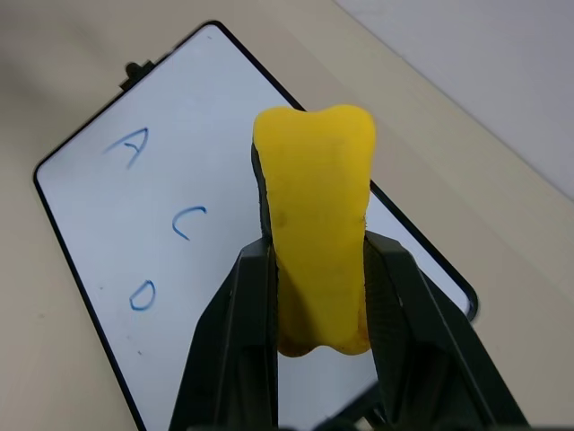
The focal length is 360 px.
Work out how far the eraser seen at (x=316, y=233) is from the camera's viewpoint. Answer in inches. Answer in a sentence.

The distance between the lens and the eraser seen at (x=316, y=233) is 3.5 in.

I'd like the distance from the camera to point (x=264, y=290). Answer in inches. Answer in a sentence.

Looking through the camera, point (x=264, y=290) is about 2.8 in away.

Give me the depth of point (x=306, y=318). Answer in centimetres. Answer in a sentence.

The camera is separated from point (x=306, y=318) by 8.9 cm.

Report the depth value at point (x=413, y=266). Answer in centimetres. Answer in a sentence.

From where the picture was taken, point (x=413, y=266) is about 7.6 cm away.

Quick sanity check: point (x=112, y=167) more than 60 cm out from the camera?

no

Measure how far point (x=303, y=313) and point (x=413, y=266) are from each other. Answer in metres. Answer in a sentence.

Going straight from point (x=303, y=313) to point (x=413, y=266) covers 0.029 m.

